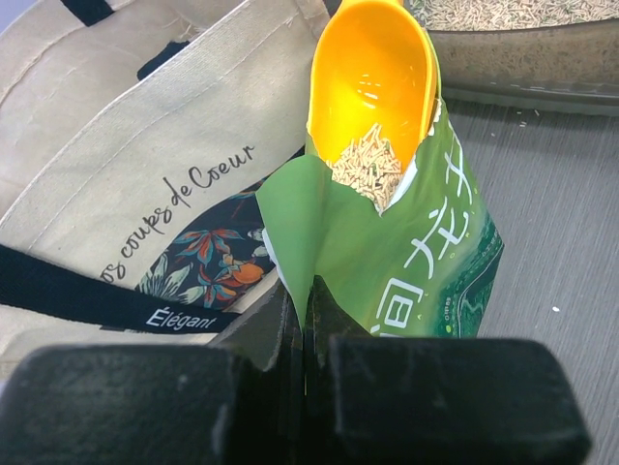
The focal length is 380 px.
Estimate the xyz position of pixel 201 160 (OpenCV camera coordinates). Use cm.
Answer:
(-7.3, -4.9, 25.3)

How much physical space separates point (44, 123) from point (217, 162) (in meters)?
0.21

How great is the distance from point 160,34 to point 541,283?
38.1 cm

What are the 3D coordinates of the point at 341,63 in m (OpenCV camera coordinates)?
(0.016, -0.086, 0.190)

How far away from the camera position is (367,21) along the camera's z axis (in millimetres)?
173

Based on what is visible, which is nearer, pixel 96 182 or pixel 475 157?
pixel 96 182

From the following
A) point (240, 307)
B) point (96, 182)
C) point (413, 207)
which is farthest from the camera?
point (240, 307)

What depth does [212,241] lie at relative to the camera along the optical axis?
0.33m

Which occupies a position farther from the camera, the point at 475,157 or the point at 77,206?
the point at 475,157

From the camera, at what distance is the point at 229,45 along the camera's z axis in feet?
0.63

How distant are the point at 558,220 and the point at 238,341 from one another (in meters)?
0.36

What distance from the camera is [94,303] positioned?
0.933 feet

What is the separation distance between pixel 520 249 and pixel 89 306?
36.8cm

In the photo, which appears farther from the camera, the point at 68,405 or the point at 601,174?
the point at 601,174

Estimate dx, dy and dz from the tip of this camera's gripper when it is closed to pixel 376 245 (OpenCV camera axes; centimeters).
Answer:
(3.2, -1.3, 1.4)

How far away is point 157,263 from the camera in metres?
0.31

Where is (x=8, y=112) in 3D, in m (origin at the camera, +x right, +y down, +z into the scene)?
(-0.263, -0.106, 0.327)

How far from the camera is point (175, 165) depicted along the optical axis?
254mm

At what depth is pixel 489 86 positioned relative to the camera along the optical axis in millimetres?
318

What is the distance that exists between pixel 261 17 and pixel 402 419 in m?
0.20

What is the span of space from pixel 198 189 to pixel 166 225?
0.04 metres

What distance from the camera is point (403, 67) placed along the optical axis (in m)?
0.18

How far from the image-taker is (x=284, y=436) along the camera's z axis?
0.227 ft

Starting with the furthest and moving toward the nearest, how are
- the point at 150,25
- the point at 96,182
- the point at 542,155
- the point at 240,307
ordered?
the point at 240,307 → the point at 542,155 → the point at 150,25 → the point at 96,182

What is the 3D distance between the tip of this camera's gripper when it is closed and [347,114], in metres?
0.10

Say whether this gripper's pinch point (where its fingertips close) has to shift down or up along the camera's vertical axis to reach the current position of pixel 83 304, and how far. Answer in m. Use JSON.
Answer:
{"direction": "down", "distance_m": 0.034}

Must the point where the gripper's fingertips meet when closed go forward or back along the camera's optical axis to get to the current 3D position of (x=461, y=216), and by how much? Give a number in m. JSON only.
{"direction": "forward", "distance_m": 0.059}
